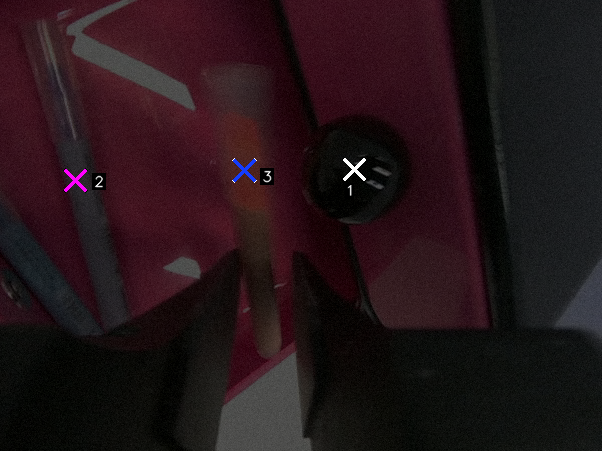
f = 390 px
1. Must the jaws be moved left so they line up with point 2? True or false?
true
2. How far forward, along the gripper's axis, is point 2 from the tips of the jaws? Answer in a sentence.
In the pointing direction, the distance still to close between the jaws and point 2 is 0.016m.
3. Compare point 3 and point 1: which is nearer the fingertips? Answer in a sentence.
Between point 3 and point 1, the end effector is closest to point 3.
